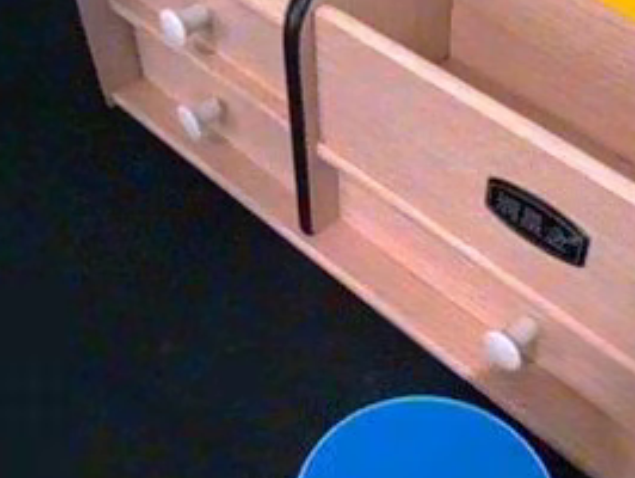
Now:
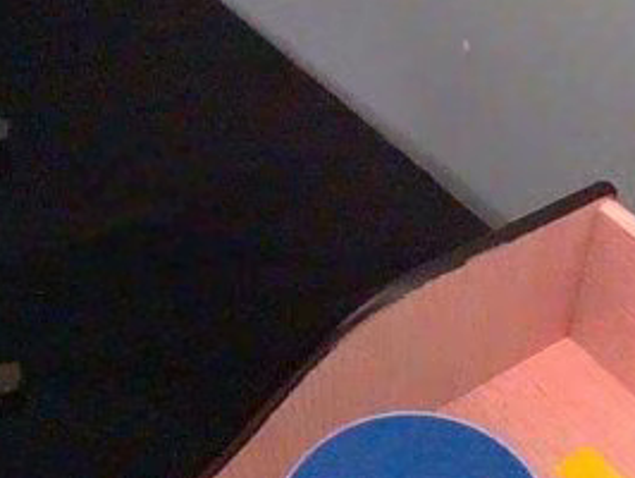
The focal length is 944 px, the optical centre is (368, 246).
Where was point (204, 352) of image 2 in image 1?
out of view
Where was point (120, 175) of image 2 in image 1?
out of view
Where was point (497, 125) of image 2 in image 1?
out of view
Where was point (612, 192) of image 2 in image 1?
out of view
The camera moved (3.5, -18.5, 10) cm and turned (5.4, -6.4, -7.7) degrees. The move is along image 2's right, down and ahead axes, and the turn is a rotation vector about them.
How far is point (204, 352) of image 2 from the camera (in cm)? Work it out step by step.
Match in image 1: out of view, so can't triangulate
Estimated depth ≈ 39.9 cm
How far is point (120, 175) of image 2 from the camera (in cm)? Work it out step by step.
Match in image 1: out of view, so can't triangulate
Estimated depth ≈ 48.5 cm
